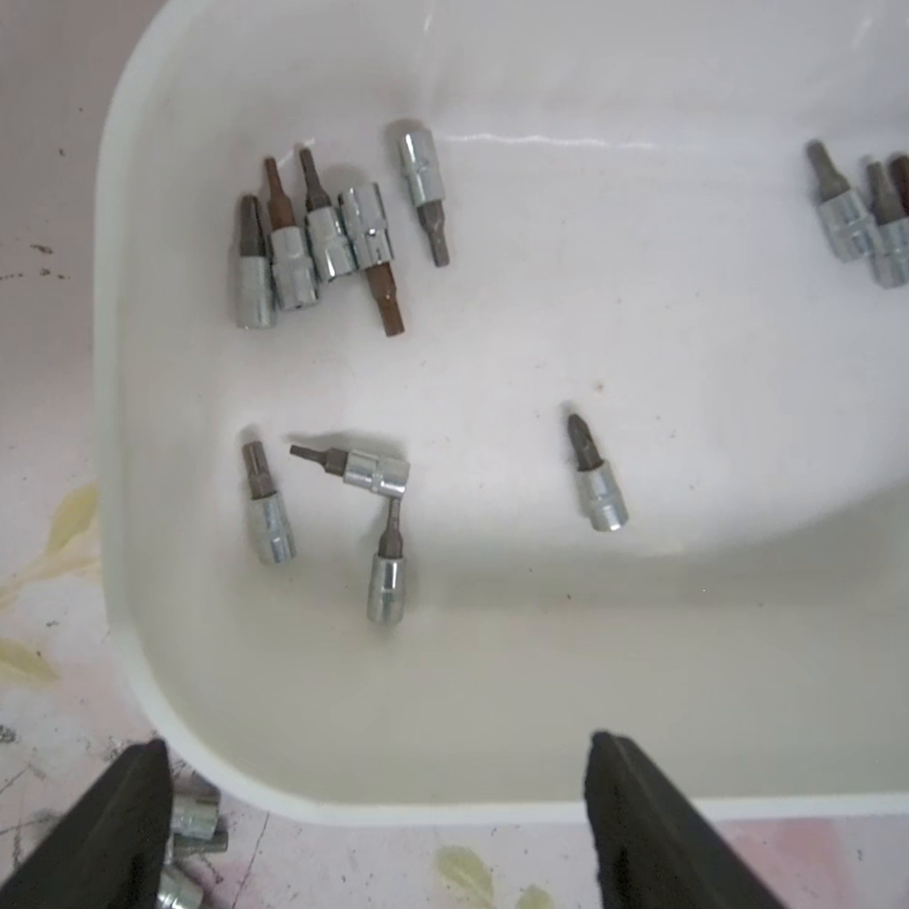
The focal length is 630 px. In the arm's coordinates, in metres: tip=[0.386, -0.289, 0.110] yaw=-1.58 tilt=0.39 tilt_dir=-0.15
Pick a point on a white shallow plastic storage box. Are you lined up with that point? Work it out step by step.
White shallow plastic storage box: pixel (907, 602)
Where the gripper would land: (360, 577)
Gap right in the image ≈ 0.168 m
Gap up in the image ≈ -0.008 m
Image right, in the arm's axes = (cos(yaw), sin(yaw)) = (cos(-1.58), sin(-1.58)) = (-0.009, -1.000)
Image up, in the arm's axes = (-sin(yaw), cos(yaw)) = (1.000, -0.009)
Move = gap right × image right + gap up × image up = 0.168 × (-0.009, -1.000) + (-0.008) × (1.000, -0.009) = (-0.010, -0.168) m
Target = tip + move = (0.386, -0.289) + (-0.010, -0.168) = (0.376, -0.457) m
Distance to move = √((-0.010)² + (-0.168)²) = 0.168 m
Lined up (within 0.02 m)? 0.168 ≥ 0.02, so no
